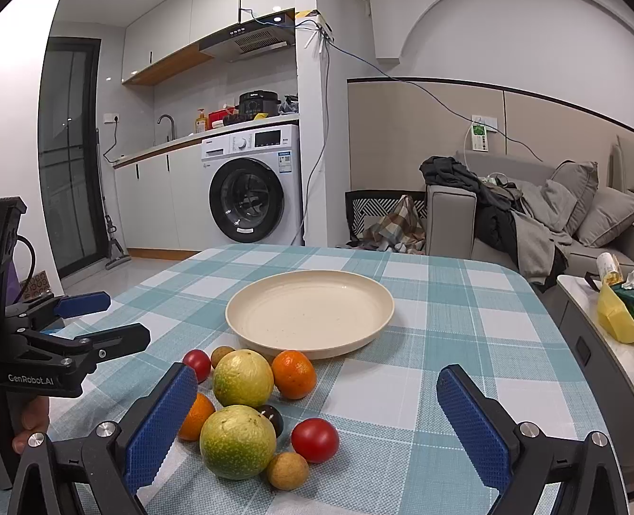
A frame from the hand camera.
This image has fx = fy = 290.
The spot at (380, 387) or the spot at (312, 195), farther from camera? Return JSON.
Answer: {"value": "spot at (312, 195)"}
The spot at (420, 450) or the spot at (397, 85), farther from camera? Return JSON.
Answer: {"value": "spot at (397, 85)"}
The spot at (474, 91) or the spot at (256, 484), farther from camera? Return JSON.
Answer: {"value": "spot at (474, 91)"}
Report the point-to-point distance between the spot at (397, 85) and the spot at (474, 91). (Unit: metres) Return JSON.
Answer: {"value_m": 0.49}
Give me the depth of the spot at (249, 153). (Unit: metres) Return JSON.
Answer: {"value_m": 1.44}
